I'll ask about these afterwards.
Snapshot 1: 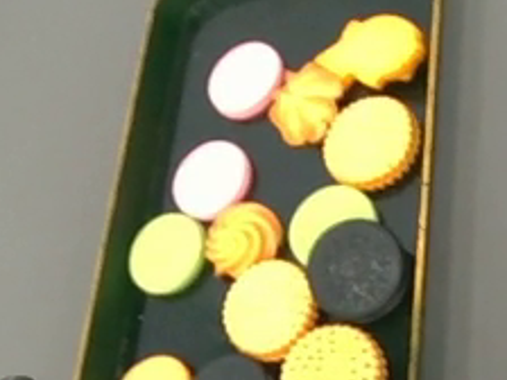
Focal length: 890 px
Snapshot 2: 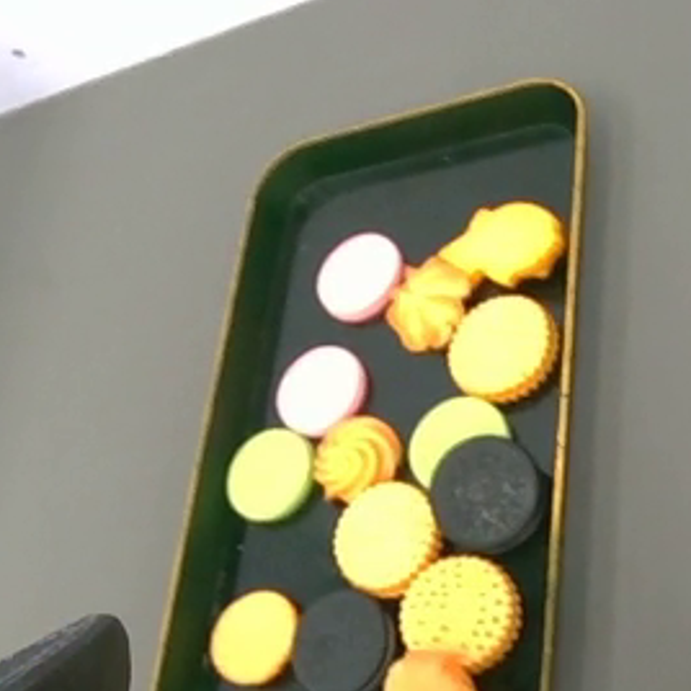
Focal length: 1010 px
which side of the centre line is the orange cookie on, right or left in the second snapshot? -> right
